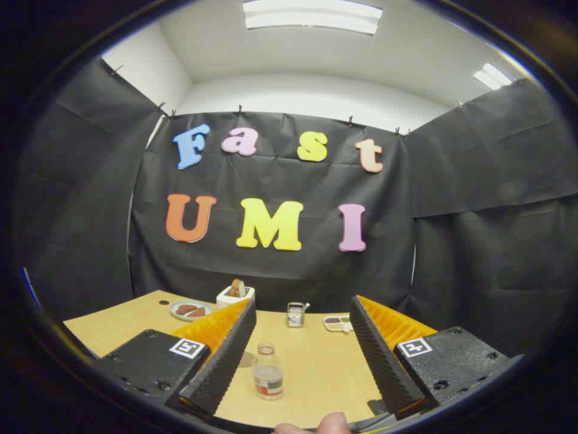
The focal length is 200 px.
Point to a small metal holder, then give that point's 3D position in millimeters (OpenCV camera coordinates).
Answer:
[295,314], at (23, 463, 729)

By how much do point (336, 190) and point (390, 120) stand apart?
105.2 cm

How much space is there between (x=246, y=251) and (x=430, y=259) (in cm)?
104.3

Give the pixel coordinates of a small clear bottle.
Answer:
(268,372)

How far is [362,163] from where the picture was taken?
3.937 ft

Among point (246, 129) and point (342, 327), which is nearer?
point (342, 327)

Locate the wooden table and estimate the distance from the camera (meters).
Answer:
[321,367], 0.400 meters

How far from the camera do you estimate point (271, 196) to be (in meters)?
1.13

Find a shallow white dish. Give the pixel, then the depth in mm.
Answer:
(338,323), 699 mm

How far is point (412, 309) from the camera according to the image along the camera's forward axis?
35.13 inches

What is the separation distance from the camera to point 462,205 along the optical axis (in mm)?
731

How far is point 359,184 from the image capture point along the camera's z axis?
3.790 feet

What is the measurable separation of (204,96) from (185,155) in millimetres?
929

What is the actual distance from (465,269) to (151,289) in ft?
5.94

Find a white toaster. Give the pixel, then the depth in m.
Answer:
(235,295), 0.720 m

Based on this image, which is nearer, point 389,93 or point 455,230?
point 455,230

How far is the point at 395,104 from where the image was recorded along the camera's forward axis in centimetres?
148.9

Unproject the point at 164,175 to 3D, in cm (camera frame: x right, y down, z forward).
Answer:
(-89.3, -34.8, 117.6)

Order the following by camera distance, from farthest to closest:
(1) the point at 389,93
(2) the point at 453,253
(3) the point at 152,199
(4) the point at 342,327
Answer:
(1) the point at 389,93, (3) the point at 152,199, (2) the point at 453,253, (4) the point at 342,327

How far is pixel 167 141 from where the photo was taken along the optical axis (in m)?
1.26

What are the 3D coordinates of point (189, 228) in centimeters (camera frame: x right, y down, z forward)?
(-59.1, 7.0, 107.2)

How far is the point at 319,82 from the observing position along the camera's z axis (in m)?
1.55
